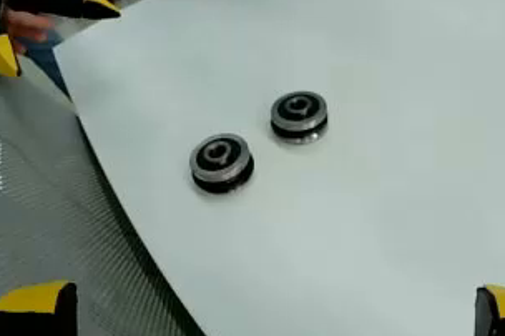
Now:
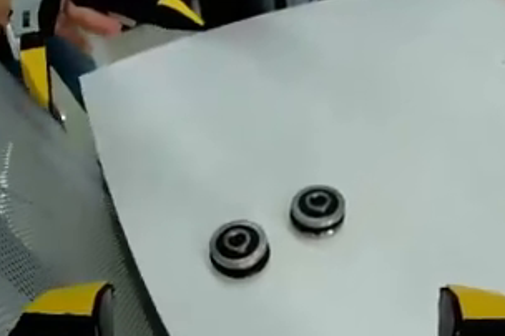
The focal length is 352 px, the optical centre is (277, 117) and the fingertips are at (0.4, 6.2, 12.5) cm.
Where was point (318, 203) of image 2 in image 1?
[298, 107]
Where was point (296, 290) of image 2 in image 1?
[283, 199]
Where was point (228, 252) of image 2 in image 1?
[209, 164]
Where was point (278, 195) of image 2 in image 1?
[256, 105]
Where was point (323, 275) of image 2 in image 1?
[310, 181]
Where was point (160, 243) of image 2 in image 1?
[139, 171]
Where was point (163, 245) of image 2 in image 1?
[143, 172]
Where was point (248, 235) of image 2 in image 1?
[228, 146]
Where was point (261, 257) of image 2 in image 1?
[244, 167]
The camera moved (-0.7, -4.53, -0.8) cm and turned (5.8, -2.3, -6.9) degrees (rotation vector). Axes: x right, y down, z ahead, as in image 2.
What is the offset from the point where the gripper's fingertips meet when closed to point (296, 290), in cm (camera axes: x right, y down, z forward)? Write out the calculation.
Match in image 1: (283, 199)
Lens distortion: too large to triangulate
Depth ≈ 22.0 cm
Right of the camera ≈ 1.3 cm
Down from the camera ≈ 11.8 cm
From the fingertips = (right, down, depth) - fingertips = (1.3, 11.8, 22.0) - (0.4, 6.2, 12.5) = (0.9, 5.6, 9.5) cm
Between the fingers? no
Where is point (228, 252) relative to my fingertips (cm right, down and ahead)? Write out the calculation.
Match in image 1: (209, 164)
Lens distortion: too large to triangulate
Depth ≈ 23.2 cm
Right of the camera ≈ -3.4 cm
Down from the camera ≈ 9.4 cm
From the fingertips = (right, down, depth) - fingertips = (-3.4, 9.4, 23.2) - (0.4, 6.2, 12.5) = (-3.8, 3.2, 10.7) cm
Between the fingers? no
